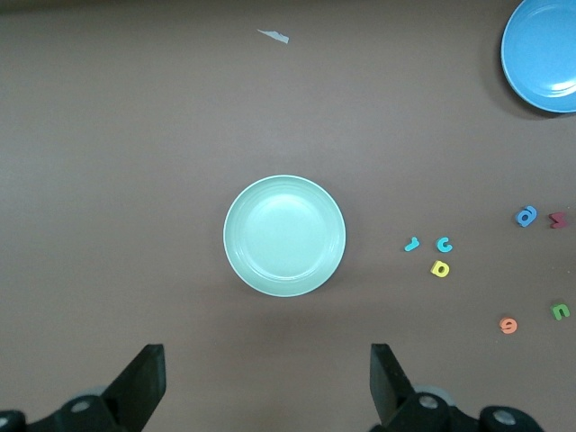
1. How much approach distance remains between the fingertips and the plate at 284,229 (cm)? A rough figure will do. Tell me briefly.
Around 42 centimeters forward.
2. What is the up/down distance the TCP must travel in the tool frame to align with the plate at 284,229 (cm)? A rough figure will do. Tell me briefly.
Roughly 1 centimeter up.
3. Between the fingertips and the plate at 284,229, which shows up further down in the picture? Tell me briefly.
In the picture, the fingertips appear further down.
